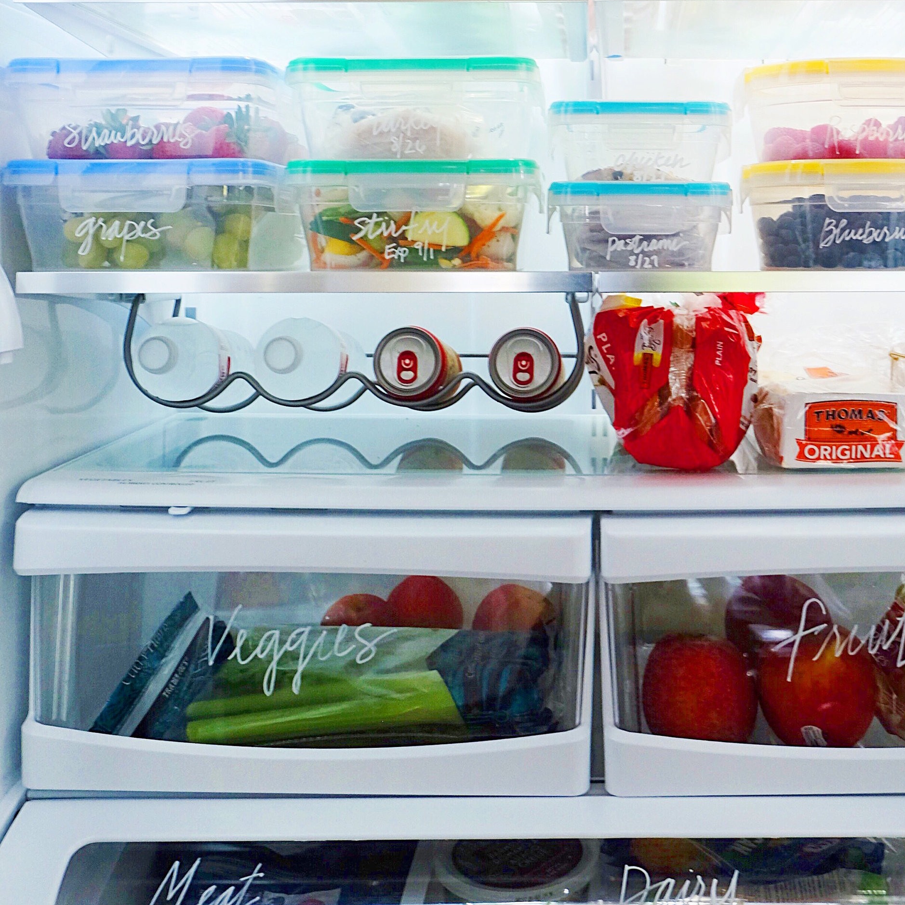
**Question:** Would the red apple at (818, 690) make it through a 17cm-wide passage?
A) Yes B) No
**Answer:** A)

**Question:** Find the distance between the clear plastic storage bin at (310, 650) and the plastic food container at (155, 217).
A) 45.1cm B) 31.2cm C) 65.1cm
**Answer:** B)

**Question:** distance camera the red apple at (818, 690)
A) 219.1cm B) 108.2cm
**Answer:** B)

